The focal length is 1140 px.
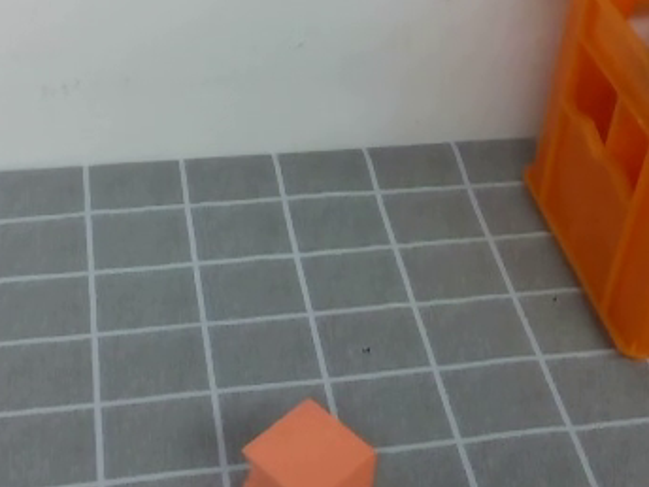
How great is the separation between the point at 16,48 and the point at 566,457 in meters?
0.322

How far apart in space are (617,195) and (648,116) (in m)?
0.047

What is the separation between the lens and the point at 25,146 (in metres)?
0.596

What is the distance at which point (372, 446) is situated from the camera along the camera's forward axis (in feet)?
1.579

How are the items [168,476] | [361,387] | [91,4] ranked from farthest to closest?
[91,4], [361,387], [168,476]

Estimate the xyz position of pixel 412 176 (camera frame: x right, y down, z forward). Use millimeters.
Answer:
(48, -36, 618)

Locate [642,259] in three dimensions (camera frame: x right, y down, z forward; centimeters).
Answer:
(13.8, 0.7, 49.7)

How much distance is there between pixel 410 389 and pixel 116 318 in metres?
0.140

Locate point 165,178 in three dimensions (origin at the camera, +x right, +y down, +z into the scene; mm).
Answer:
(-85, -35, 605)

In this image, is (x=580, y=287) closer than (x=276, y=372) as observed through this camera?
No

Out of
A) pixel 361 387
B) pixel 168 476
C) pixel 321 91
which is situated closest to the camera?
pixel 168 476

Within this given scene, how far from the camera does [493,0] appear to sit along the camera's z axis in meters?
0.584

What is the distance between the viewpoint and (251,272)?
556mm

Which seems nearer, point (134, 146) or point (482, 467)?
point (482, 467)

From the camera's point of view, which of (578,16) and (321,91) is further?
(321,91)

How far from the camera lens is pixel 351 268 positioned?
56.1cm

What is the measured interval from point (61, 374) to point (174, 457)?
69 mm

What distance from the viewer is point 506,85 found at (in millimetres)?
622

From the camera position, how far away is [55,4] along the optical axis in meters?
0.544

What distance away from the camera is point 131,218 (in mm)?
580

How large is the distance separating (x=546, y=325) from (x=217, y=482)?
0.177m

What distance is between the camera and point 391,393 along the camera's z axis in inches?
19.79

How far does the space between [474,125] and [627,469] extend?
228 millimetres
